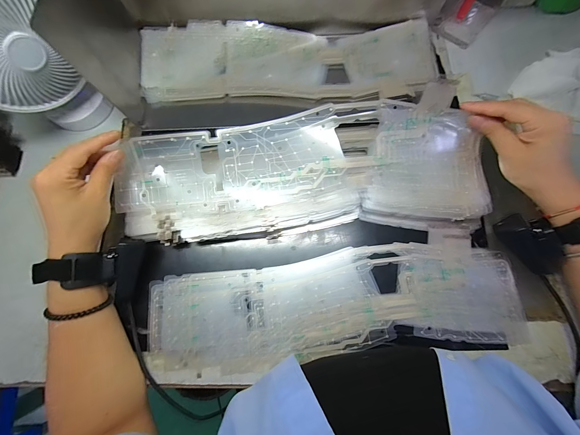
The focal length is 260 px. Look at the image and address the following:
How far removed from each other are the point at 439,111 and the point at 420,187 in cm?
8.9

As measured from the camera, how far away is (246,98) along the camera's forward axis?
0.417 meters

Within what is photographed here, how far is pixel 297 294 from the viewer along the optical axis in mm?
331

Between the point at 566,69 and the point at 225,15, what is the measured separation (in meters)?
0.494

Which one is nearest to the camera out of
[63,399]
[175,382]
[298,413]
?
[298,413]

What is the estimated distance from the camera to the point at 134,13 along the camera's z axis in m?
0.394

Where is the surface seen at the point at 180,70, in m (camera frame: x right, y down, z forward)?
(-0.175, -0.236, 0.412)

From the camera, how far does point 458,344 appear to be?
12.30 inches

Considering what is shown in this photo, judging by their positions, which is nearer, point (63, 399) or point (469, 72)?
point (63, 399)

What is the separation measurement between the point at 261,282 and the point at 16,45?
0.381 meters

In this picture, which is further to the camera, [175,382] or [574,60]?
[574,60]

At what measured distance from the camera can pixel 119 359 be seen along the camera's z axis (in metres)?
0.281

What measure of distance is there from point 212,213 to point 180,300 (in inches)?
4.88

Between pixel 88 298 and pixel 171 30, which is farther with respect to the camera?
pixel 171 30

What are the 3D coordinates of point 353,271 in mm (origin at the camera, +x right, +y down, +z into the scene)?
(83, 70, 337)

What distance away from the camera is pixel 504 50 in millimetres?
408

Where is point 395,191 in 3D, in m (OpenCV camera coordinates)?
(0.135, -0.033, 0.329)

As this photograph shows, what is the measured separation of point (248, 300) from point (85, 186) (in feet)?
0.727

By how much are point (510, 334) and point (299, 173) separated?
0.322 m

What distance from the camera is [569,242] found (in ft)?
0.897

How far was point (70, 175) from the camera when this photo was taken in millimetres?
258

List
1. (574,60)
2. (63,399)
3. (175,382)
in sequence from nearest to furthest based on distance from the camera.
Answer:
(63,399) → (175,382) → (574,60)

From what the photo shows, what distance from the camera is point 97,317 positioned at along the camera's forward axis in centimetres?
27.6
